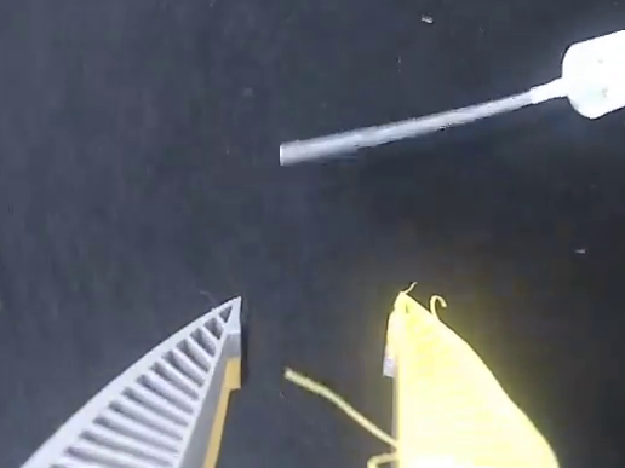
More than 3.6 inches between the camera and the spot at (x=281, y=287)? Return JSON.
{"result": true}
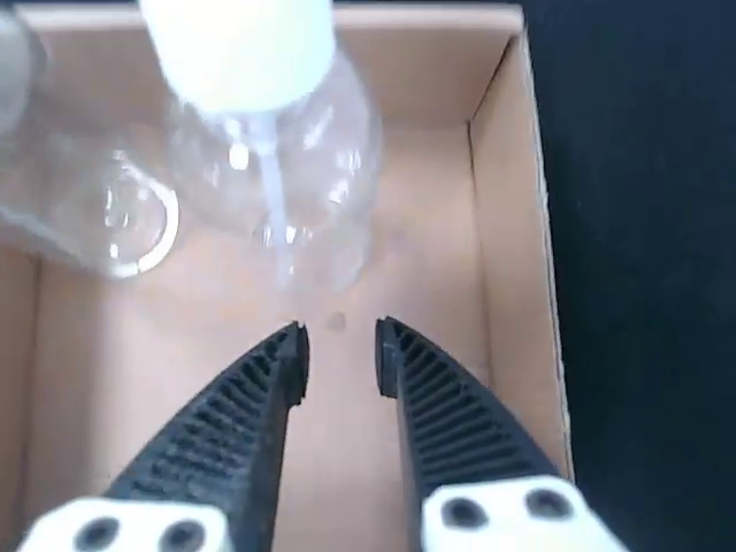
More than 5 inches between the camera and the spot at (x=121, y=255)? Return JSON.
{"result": true}
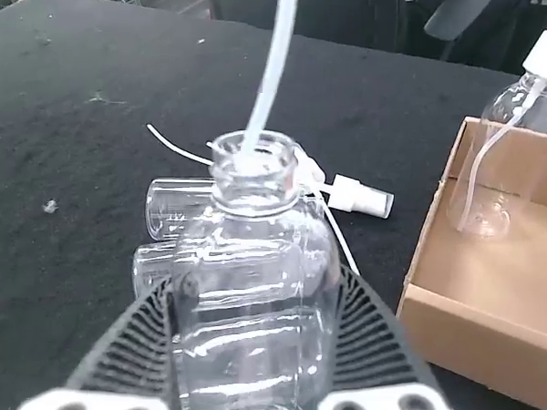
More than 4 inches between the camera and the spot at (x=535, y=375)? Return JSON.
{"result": true}
